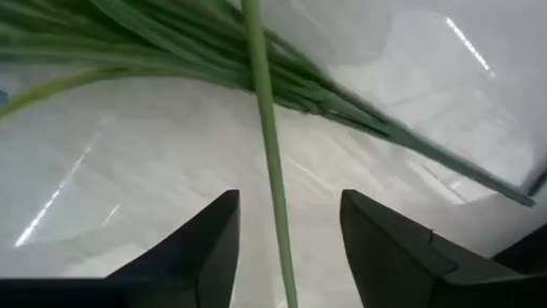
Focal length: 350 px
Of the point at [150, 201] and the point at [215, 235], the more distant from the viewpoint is the point at [150, 201].
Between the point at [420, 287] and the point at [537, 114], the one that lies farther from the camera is the point at [537, 114].
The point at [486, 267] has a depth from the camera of 62 millimetres.
